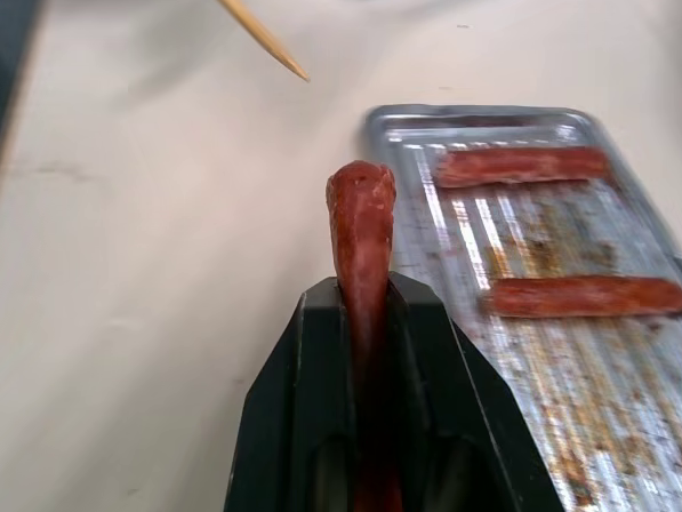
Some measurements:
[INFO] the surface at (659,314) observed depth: 200 millimeters
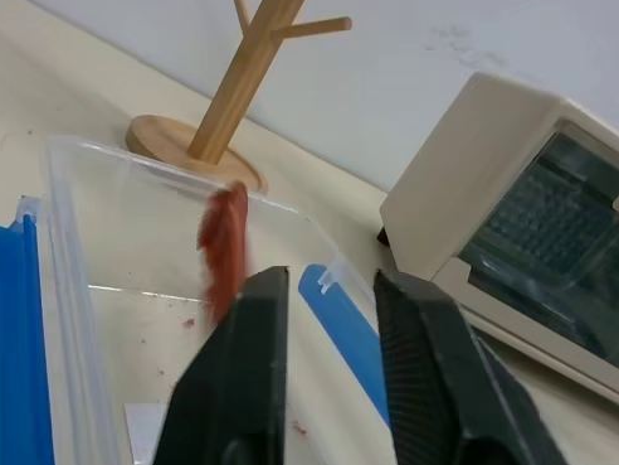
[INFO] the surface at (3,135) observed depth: 286 millimeters
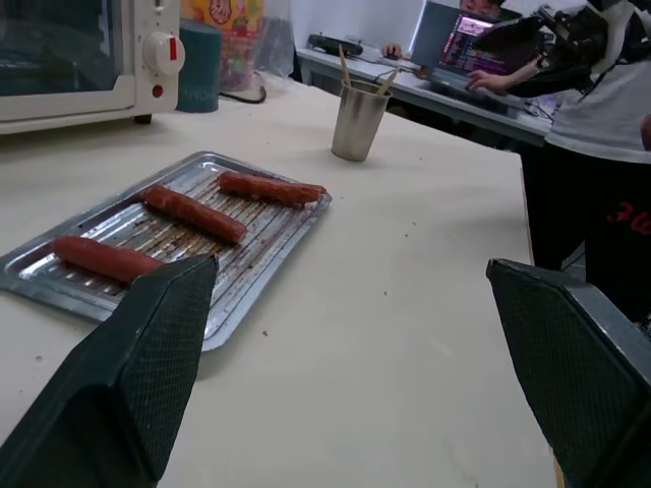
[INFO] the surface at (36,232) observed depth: 239 millimeters
